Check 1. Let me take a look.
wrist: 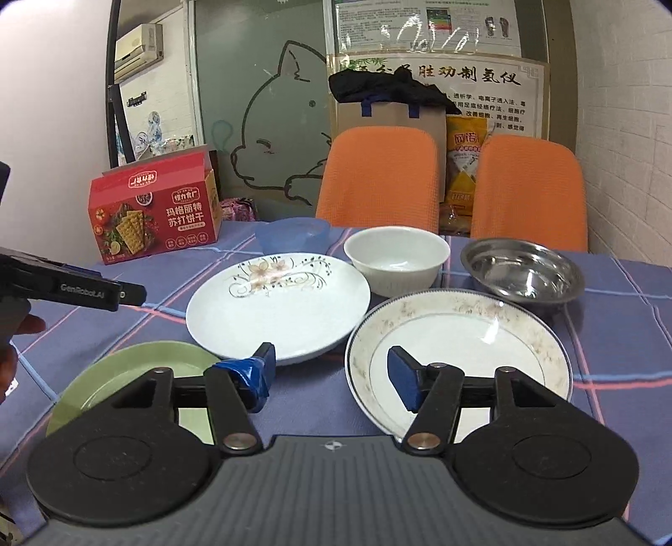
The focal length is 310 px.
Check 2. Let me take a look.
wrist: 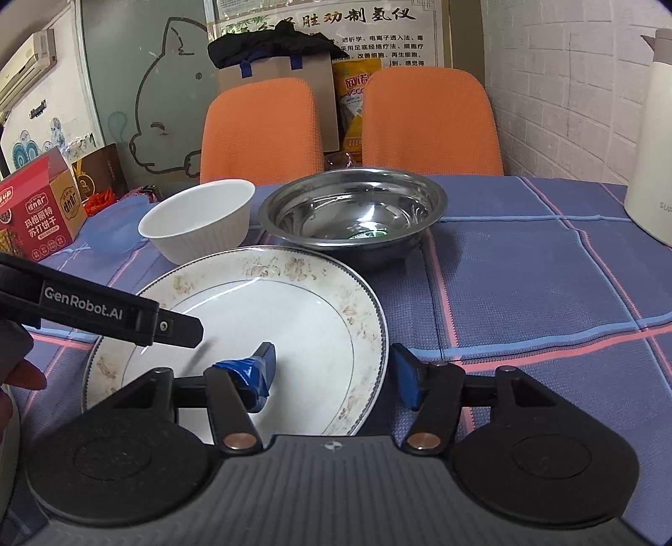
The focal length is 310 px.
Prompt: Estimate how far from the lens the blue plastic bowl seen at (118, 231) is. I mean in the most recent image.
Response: The camera sees the blue plastic bowl seen at (118, 231) at a depth of 28.1 centimetres.

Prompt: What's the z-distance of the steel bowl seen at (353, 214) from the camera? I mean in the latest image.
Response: The steel bowl seen at (353, 214) sits 27.6 centimetres from the camera.

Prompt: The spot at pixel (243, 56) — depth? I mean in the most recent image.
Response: The depth at the spot at pixel (243, 56) is 86.1 centimetres.

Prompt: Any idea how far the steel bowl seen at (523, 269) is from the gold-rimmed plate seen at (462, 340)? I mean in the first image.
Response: The steel bowl seen at (523, 269) and the gold-rimmed plate seen at (462, 340) sit about 14.5 centimetres from each other.

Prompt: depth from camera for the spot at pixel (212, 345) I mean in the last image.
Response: The z-distance from the camera to the spot at pixel (212, 345) is 18.2 centimetres.

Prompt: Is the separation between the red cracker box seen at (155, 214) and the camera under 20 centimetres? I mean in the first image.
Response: No.

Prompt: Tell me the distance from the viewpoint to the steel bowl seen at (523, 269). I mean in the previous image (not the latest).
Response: Relative to the camera, the steel bowl seen at (523, 269) sits at a depth of 32.3 centimetres.

